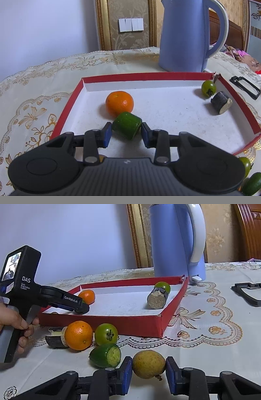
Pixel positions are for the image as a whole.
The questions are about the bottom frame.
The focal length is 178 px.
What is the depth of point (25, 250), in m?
0.201
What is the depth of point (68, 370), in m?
0.212
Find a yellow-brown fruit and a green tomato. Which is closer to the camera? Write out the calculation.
Yellow-brown fruit: at (148, 363), depth ~ 12.9 cm
Green tomato: at (106, 333), depth ~ 23.4 cm
Compare the depths: 12.9 < 23.4
Closer: yellow-brown fruit
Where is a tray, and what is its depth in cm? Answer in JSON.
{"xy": [103, 321], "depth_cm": 26.5}
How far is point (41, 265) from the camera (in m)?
1.078
